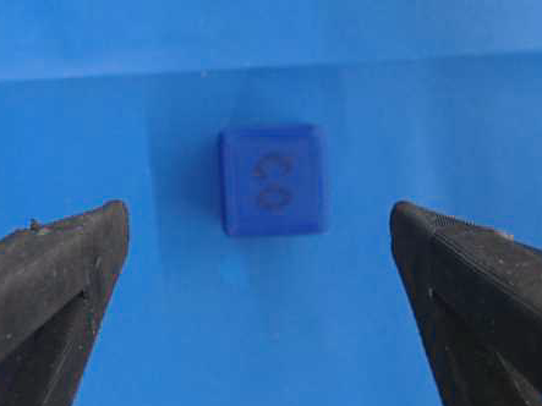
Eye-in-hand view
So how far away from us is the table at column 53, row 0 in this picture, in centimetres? 31.4 cm.
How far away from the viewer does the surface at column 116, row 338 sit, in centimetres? 32.9 cm.
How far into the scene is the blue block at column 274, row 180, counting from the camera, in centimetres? 28.5 cm.
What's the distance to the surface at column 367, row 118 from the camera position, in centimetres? 32.7 cm.
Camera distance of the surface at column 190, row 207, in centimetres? 32.6 cm.
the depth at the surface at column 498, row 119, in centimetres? 33.0 cm.
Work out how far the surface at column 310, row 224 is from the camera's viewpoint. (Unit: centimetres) 28.8 cm.
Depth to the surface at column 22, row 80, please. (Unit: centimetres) 31.7 cm.
